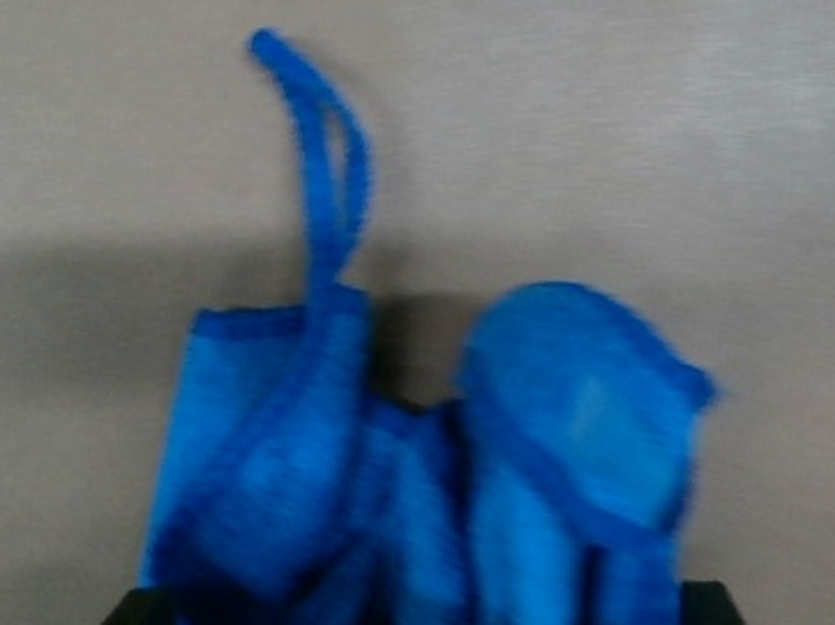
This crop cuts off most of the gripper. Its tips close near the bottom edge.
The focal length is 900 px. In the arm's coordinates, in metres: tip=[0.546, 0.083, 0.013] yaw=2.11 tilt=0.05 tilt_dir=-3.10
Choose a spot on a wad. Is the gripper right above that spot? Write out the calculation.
Wad: at (437, 554)
Going straight down, the gripper lands at: (428, 605)
Gap right in the picture ≈ 0.002 m
Gap up in the picture ≈ 0.017 m
Picture right, in the arm's axes = (cos(yaw), sin(yaw)) = (cos(2.11), sin(2.11)) = (-0.513, 0.858)
Picture up, in the arm's axes = (-sin(yaw), cos(yaw)) = (-0.858, -0.513)
Move = gap right × picture right + gap up × picture up = 0.002 × (-0.513, 0.858) + 0.017 × (-0.858, -0.513) = (-0.016, -0.007) m
Target = tip + move = (0.546, 0.083) + (-0.016, -0.007) = (0.530, 0.076) m
Length of the move = √((-0.016)² + (-0.007)²) = 0.017 m
Lined up (within 0.02 m)? 0.017 < 0.02, so yes
